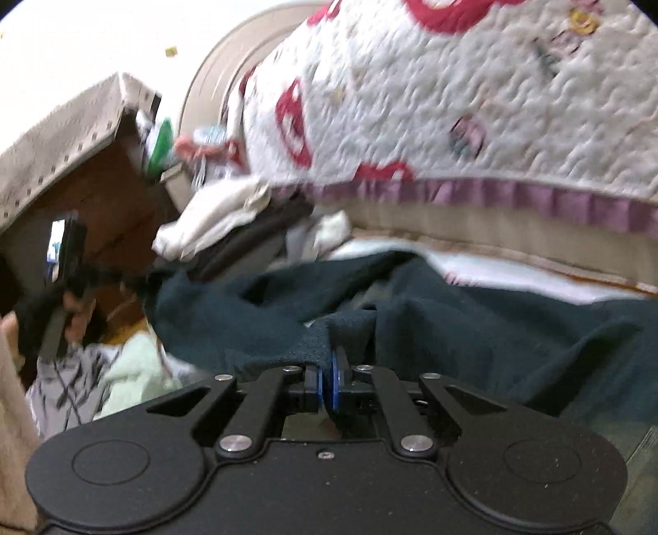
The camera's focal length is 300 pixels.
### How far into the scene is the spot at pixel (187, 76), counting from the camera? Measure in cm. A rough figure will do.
108 cm or so.

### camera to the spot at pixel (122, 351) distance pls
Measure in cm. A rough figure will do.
64 cm.

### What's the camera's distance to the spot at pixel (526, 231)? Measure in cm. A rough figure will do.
It's 39 cm away.

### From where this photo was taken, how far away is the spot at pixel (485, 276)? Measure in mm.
Around 422 mm.

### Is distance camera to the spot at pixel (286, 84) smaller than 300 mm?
nope

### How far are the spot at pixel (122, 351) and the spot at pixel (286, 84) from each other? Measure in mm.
About 792 mm apart.

